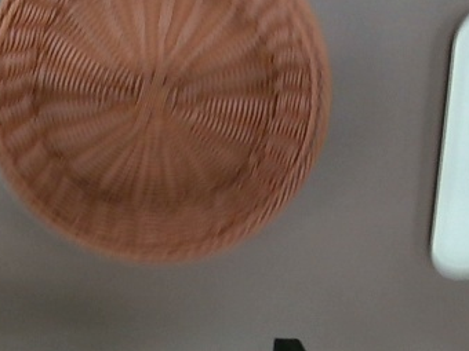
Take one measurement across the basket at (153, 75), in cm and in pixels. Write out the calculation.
True size ≈ 28.6 cm
Opposite edges: (3, 1), (306, 174)
Size in the image = √((306 - 3)² + (174 - 1)²) = 349 px
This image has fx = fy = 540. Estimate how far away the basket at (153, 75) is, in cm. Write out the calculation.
Distance from the camera = focal length · true size / size in the image = 540 · 28.6 / 349 = 44.3 cm
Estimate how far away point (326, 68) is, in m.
0.43
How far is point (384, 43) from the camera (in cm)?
48.0
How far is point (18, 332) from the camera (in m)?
0.59
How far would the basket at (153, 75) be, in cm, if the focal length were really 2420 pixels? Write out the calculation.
Distance from the camera = focal length · true size / size in the image = 2420 · 28.6 / 349 = 198.3 cm
